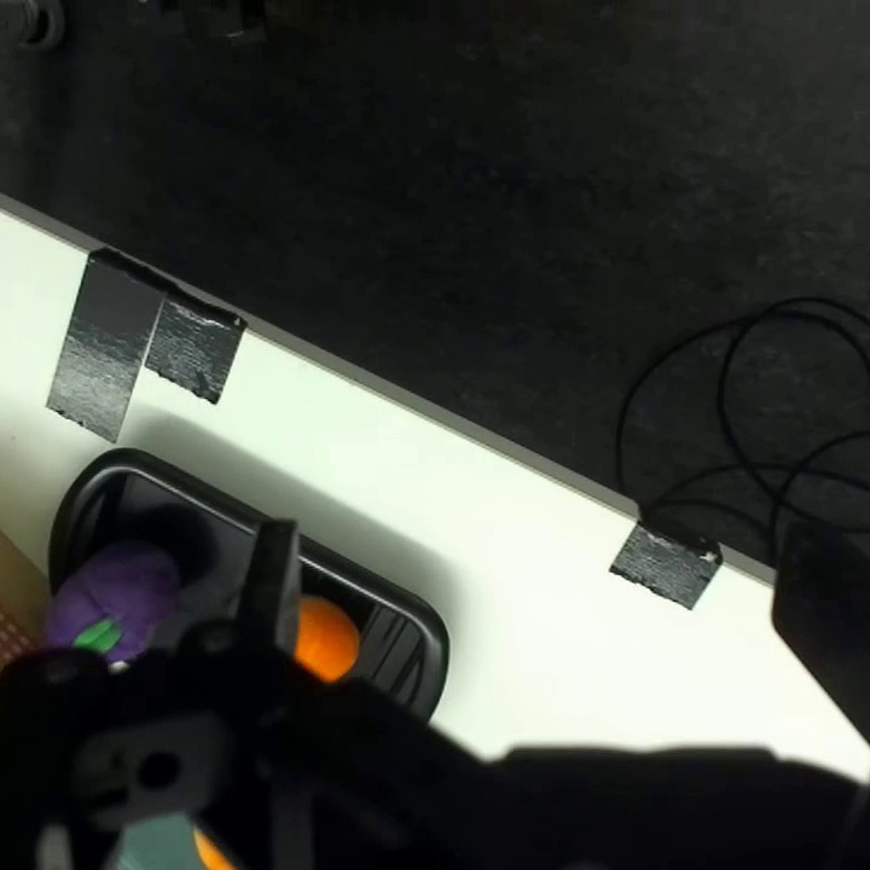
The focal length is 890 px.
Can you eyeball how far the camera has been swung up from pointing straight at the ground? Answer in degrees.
approximately 25 deg
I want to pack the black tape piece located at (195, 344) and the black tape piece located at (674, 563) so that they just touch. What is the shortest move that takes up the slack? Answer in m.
approximately 0.240 metres
